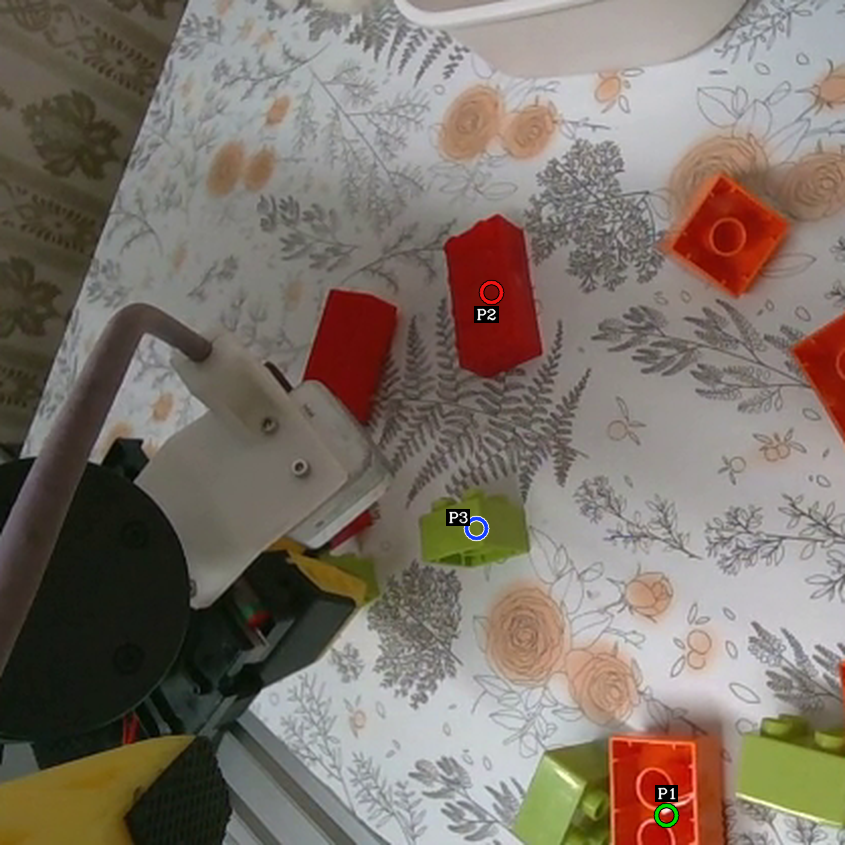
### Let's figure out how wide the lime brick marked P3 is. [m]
~0.042 meters

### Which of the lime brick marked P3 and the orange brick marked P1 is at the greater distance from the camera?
the lime brick

